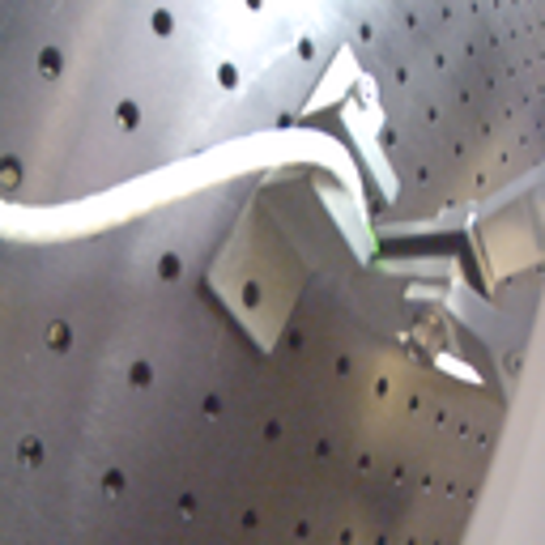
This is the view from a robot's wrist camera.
| depth diff the spot at [419, 496] - the fixture seen at [287, 257] | 54 mm. |
| the spot at [440, 74] distance from lens | 203 mm. |
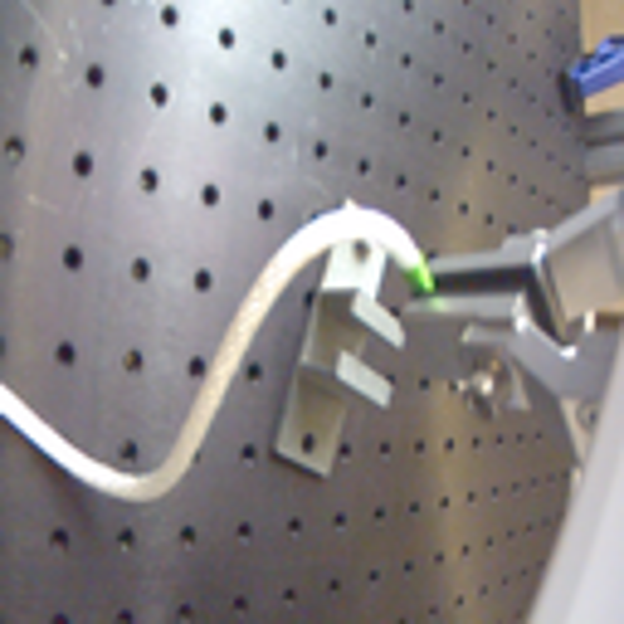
| depth diff the fixture seen at [343, 353] - the spot at [65, 197] | 35 mm. |
| the spot at [592, 260] distance from lens | 104 mm. |
